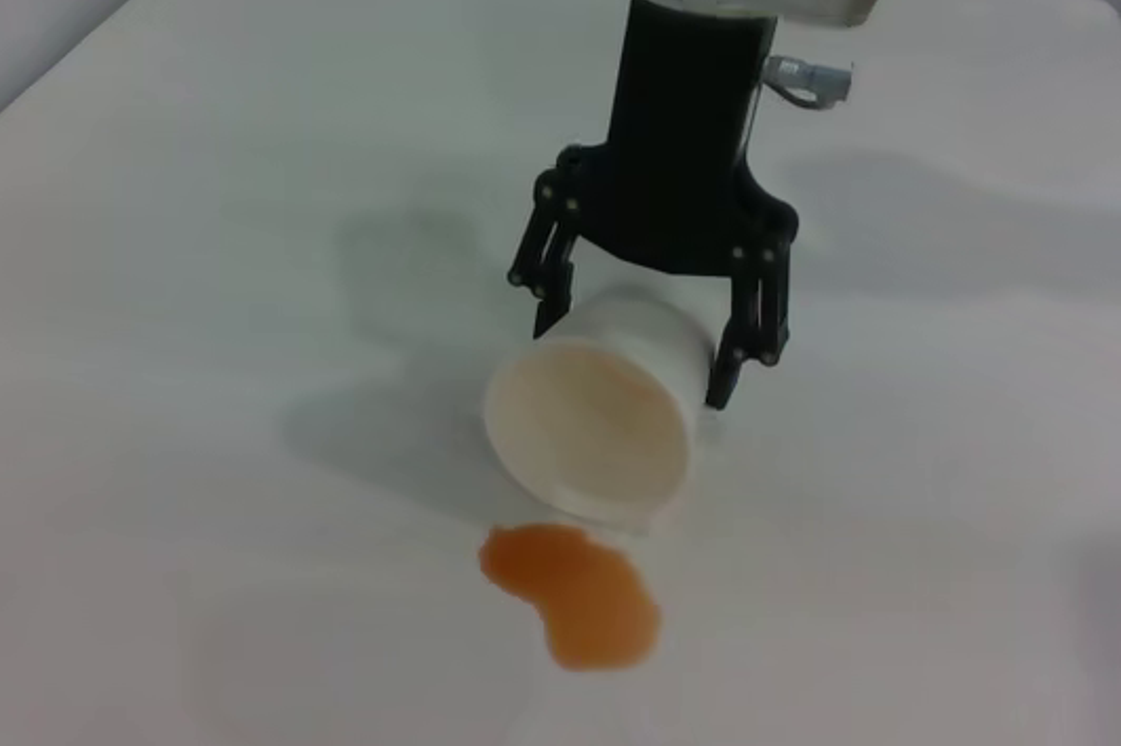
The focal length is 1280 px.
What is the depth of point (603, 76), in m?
0.73
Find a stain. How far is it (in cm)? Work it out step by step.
Position in the image: (588, 595)
Edge pixels: (523, 527), (634, 662)
Span in pixels = √((634 - 523)² + (662 - 527)²) = 175 px
Real span ≈ 6.2 cm
Distance = focal length · real span / span in pixels = 1280 · 6.2 / 175 = 45.3 cm
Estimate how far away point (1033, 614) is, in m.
0.43
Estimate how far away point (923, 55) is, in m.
0.77
